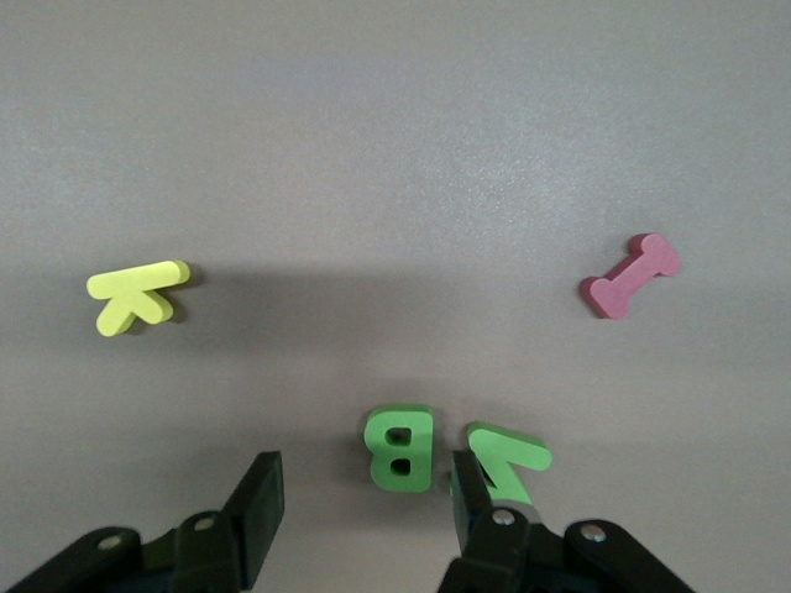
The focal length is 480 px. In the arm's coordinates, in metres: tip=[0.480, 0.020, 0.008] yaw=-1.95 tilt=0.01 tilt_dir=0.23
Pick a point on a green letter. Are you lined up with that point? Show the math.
Green letter: at (399, 429)
Spot straight below the gripper: (368, 460)
Error right in the image ≈ 0.011 m
Error up in the image ≈ 0.010 m
Image right, in the arm's axes = (cos(yaw), sin(yaw)) = (cos(-1.95), sin(-1.95)) = (-0.370, -0.929)
Image up, in the arm's axes = (-sin(yaw), cos(yaw)) = (0.929, -0.370)
Move = error right × image right + error up × image up = 0.011 × (-0.370, -0.929) + 0.010 × (0.929, -0.370) = (0.005, -0.014) m
Target = tip + move = (0.480, 0.020) + (0.005, -0.014) = (0.485, 0.006) m
Length of the move = √(0.005² + (-0.014)²) = 0.015 m
Lined up (within 0.02 m)? 0.015 < 0.02, so yes
